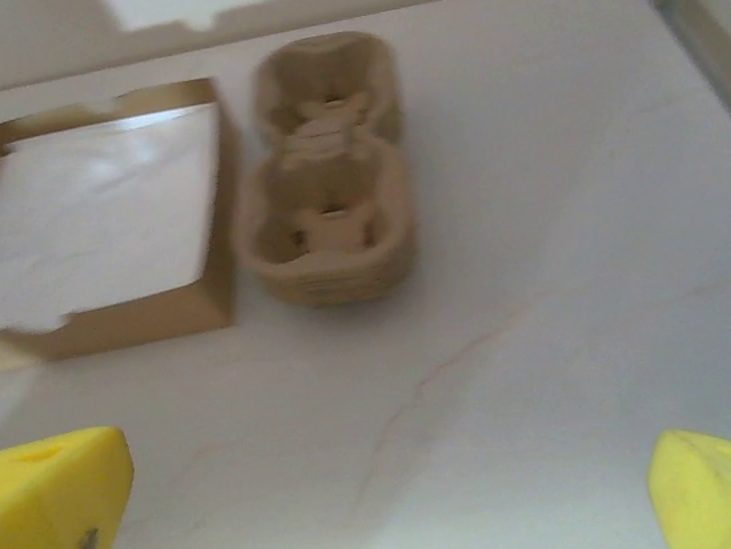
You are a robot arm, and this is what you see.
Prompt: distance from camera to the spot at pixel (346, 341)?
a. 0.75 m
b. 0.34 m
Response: b

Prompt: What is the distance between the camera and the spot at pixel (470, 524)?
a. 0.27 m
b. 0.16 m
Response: a

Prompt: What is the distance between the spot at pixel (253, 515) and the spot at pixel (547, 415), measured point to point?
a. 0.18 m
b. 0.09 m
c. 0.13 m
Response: a

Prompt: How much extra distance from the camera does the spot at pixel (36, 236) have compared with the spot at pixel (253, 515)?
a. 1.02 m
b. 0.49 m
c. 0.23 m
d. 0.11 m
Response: d

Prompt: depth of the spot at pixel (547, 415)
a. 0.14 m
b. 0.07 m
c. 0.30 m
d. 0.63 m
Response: c

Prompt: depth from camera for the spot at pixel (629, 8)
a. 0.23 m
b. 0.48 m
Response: b

